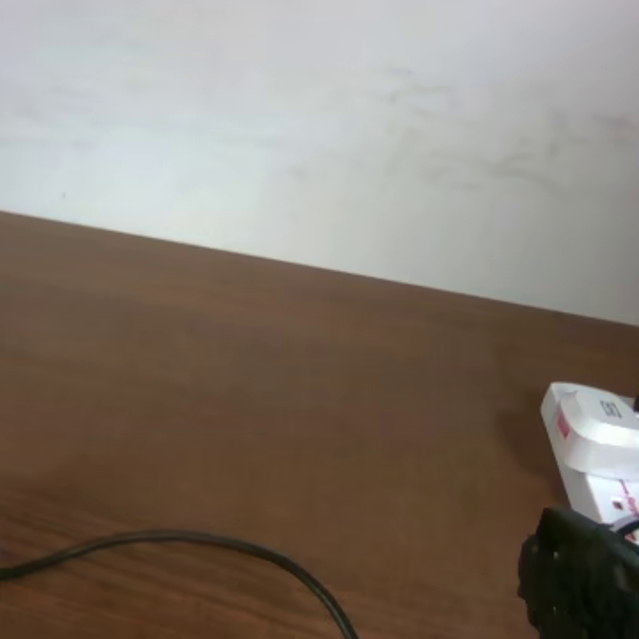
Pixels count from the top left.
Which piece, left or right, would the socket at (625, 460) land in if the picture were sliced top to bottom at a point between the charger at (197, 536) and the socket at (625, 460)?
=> right
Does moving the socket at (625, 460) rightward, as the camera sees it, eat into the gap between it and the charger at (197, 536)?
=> no
